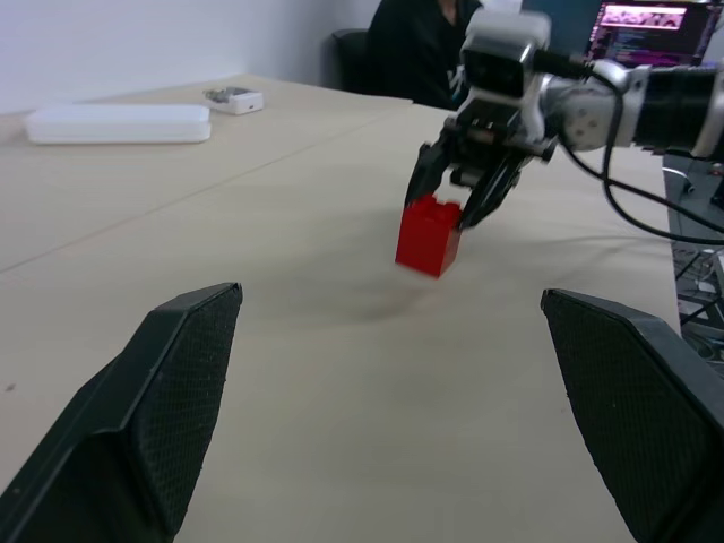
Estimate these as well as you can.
(1) What depth does the camera see the spot at (215,313) at? Round it.
Solution: 9cm
(2) Is the separation between the spot at (139,362) and the camera under 3cm?
Solution: no
(3) please estimate depth for the spot at (554,336)
Round it.
Solution: 10cm
